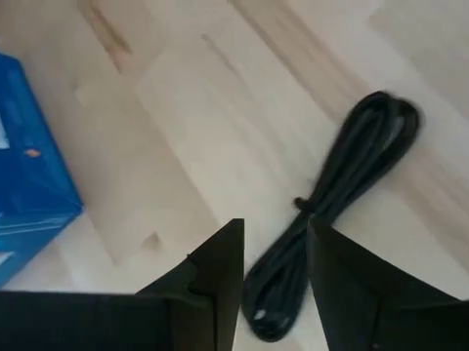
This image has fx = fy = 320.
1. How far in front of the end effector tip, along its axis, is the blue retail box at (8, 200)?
9.8 cm.
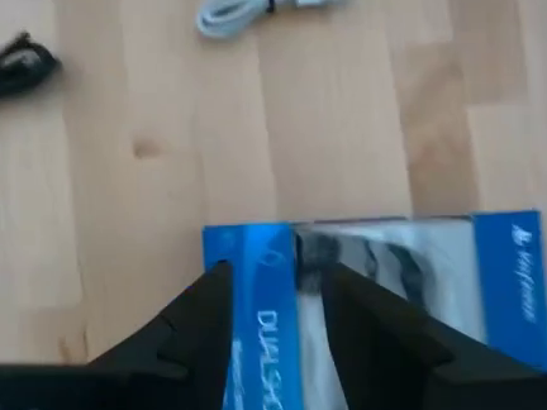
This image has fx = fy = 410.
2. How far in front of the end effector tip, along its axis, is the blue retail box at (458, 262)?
9.3 cm.
